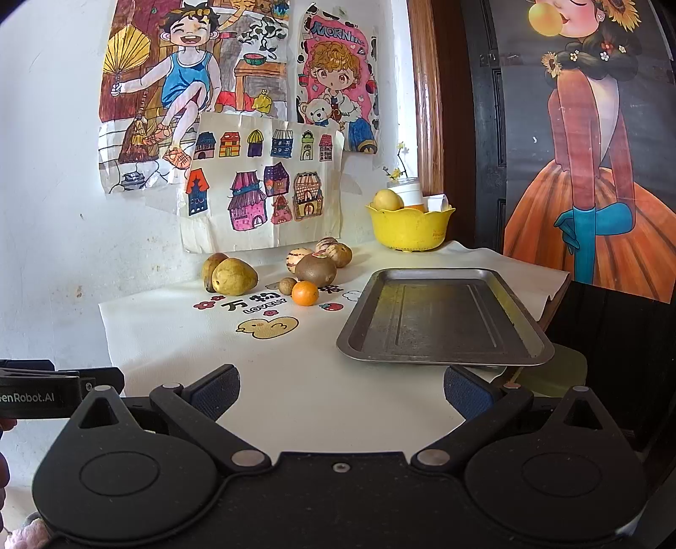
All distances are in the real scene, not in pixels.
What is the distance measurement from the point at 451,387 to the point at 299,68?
681 mm

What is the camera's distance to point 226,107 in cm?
47.7

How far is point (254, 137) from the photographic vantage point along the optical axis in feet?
1.71

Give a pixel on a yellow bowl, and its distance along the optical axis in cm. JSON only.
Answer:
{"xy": [408, 226], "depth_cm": 64.4}

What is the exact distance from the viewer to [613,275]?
25.55 inches

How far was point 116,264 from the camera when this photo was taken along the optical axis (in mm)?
420

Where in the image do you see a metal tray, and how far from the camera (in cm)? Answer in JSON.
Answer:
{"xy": [444, 317], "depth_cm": 36.1}

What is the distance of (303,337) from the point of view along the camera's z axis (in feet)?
1.07

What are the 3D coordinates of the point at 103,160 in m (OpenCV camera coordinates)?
(-0.370, -0.203, 0.356)

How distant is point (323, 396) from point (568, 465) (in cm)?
20.2

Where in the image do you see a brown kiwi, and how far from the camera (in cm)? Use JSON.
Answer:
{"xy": [316, 270], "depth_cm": 45.8}

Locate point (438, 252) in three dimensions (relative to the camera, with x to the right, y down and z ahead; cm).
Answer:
(21.8, -8.7, 68.5)

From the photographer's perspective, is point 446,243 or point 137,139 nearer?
point 137,139

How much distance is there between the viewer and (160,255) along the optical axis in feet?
1.54

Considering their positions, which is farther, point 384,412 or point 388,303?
point 388,303

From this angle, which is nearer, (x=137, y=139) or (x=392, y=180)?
(x=137, y=139)

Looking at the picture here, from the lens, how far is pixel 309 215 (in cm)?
65.2

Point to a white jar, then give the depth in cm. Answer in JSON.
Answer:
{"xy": [408, 190], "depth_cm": 65.7}

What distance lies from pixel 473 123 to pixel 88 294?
1.06 m

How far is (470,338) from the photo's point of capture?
0.997ft

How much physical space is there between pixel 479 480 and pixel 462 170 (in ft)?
2.97

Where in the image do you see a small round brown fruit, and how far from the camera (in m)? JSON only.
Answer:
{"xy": [288, 286], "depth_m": 0.440}
